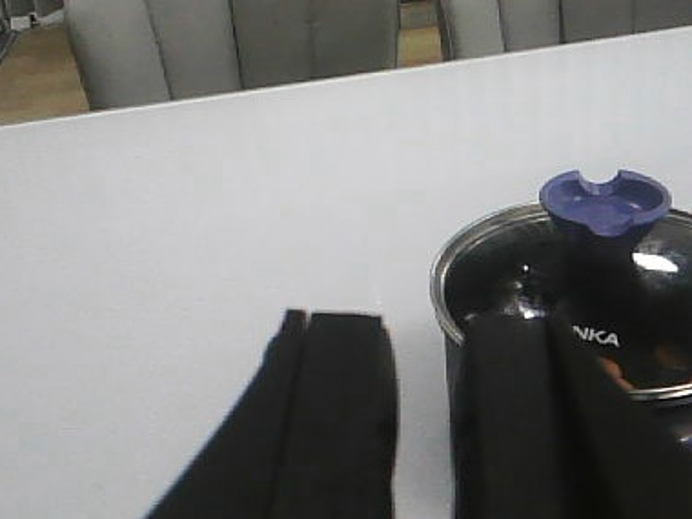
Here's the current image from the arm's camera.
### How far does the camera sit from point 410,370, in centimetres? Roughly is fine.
53 centimetres.

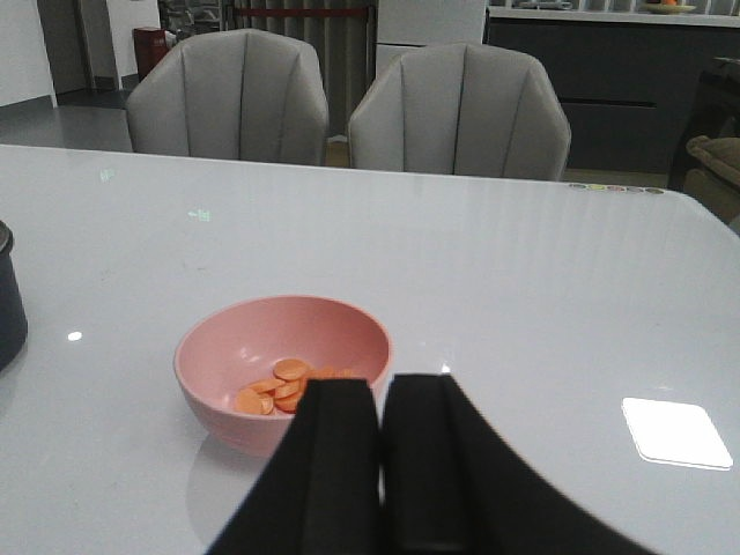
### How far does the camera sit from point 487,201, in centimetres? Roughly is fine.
81 centimetres.

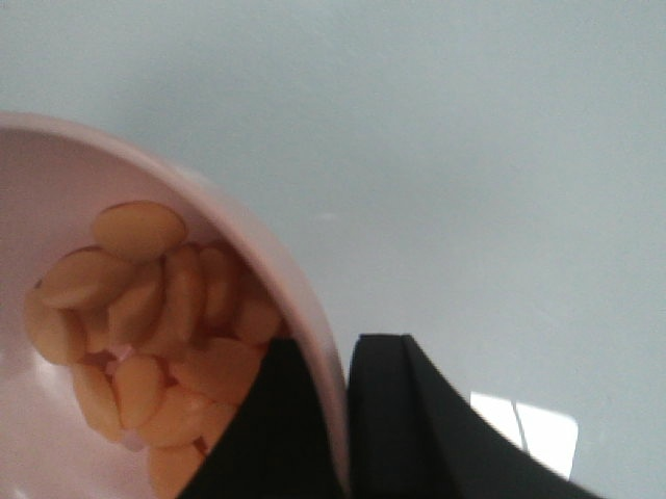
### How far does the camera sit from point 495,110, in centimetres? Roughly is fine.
26 centimetres.

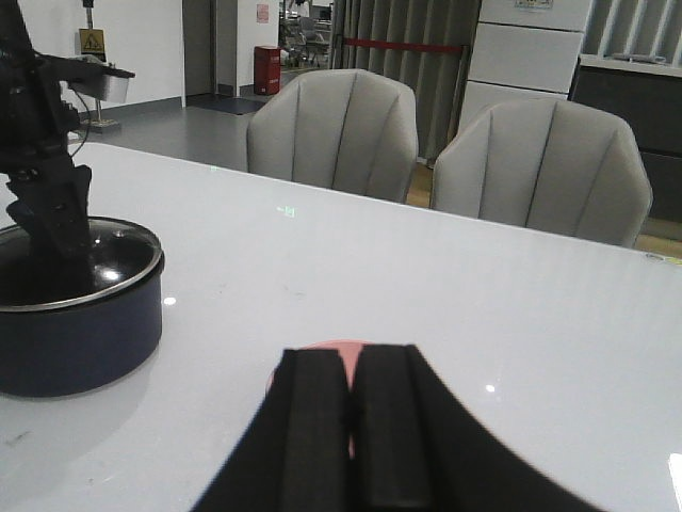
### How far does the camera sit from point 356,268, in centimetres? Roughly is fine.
71 centimetres.

